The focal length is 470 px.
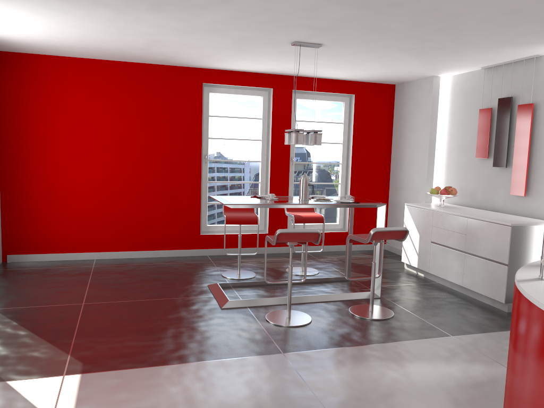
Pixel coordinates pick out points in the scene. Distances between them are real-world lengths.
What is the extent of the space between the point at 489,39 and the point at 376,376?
3.24 meters

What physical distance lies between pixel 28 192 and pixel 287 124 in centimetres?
357

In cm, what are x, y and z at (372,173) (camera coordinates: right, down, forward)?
(157, -48, 736)

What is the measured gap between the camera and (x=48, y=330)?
380 cm

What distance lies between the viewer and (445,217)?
545 cm

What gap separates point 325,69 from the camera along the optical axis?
6.24 metres

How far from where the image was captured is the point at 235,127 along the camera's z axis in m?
6.77

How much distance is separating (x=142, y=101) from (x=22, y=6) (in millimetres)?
2442

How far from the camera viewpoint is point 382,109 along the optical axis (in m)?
7.29

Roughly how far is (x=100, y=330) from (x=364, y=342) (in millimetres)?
2132

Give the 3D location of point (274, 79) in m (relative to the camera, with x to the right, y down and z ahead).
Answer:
(0.03, -1.77, 6.73)

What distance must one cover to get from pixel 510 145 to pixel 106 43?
4.65 metres

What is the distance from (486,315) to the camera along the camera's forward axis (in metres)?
4.51

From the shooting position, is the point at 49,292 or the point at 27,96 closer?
the point at 49,292

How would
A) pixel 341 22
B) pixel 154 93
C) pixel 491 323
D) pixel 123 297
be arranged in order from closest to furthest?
pixel 341 22 → pixel 491 323 → pixel 123 297 → pixel 154 93

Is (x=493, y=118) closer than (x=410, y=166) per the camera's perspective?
Yes

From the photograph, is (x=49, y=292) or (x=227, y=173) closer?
(x=49, y=292)

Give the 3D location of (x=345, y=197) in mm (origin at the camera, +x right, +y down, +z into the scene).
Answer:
(850, -77, 5442)

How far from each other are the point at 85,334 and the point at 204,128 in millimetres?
3597

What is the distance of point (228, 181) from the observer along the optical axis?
6.82 meters

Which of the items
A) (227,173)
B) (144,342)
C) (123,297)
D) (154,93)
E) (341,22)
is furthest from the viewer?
(227,173)

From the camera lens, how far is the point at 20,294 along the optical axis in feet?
15.4

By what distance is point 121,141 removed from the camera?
6.21 meters
